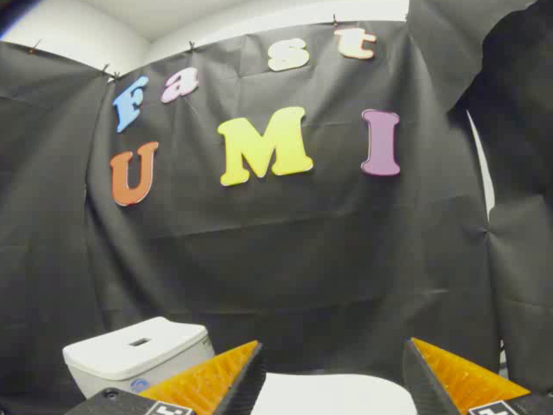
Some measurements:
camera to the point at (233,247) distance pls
around 118.4 cm
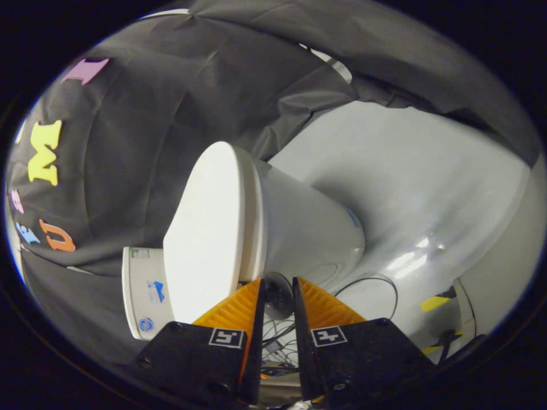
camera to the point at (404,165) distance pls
around 43.0 cm
